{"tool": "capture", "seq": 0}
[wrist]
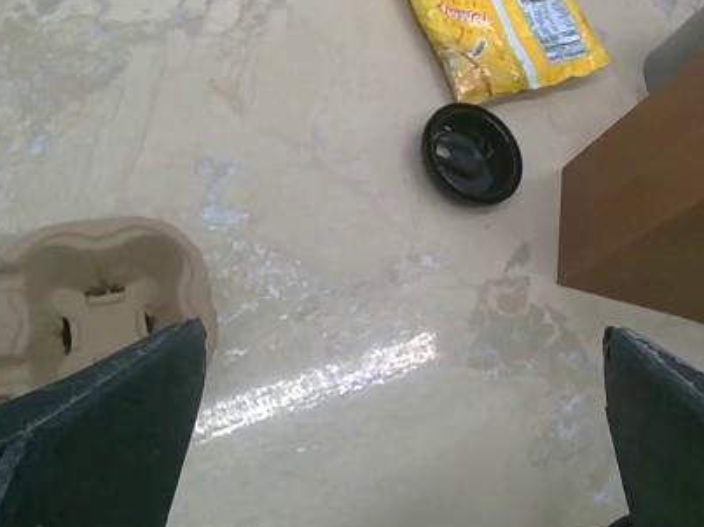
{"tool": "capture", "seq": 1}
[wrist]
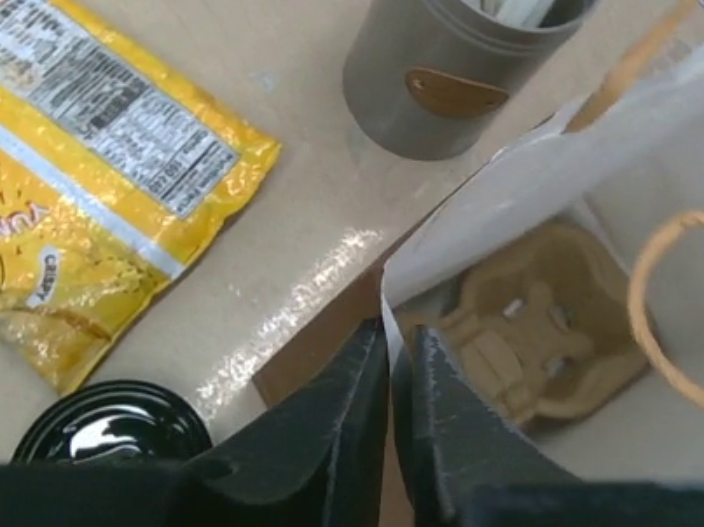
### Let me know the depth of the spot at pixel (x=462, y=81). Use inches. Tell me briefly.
Maybe 13.6 inches.

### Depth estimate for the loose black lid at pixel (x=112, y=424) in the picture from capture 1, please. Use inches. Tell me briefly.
Approximately 13.9 inches.

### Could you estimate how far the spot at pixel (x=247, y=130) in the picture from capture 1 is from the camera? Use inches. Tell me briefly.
Roughly 15.6 inches from the viewpoint.

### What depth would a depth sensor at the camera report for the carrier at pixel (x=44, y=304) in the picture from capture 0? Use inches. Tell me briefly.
15.6 inches.

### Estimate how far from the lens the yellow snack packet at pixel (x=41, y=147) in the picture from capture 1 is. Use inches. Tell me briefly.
14.5 inches or so.

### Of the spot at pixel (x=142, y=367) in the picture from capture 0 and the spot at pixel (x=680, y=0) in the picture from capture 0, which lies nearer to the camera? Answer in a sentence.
The spot at pixel (x=142, y=367) in the picture from capture 0 is closer.

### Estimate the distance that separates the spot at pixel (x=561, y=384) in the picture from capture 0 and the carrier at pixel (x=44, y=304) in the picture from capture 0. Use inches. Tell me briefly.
Best guess: 14.0 inches.

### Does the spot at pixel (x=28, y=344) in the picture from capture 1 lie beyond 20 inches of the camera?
No.

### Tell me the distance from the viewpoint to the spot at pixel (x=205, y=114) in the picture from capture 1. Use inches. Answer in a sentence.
It's 15.4 inches away.

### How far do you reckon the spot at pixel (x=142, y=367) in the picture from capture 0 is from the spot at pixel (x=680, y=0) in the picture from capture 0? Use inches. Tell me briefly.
Around 30.6 inches, point to point.

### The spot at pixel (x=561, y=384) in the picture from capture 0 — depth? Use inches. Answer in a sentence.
Its depth is about 20.2 inches.

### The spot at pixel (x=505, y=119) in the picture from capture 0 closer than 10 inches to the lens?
No.

